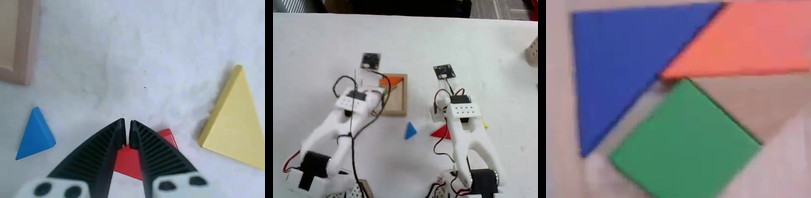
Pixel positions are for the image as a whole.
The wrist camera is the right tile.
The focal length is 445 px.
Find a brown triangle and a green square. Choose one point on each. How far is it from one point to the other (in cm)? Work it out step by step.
Brown triangle: at (762, 96), depth ≈ 13.9 cm
Green square: at (684, 146), depth ≈ 13.8 cm
Gap across the image ≈ 2.9 cm
Depth gap = 13.9 - 13.8 = 0.1 cm
Distance = √(gap across the image² + depth gap²) = √(2.9² + 0.1²) = 2.9 cm
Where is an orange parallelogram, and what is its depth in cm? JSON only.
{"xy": [772, 35], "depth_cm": 13.9}
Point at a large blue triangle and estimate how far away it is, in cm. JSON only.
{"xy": [625, 53], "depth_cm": 13.7}
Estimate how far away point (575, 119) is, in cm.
13.9
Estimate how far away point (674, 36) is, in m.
0.137
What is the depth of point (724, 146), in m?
0.139
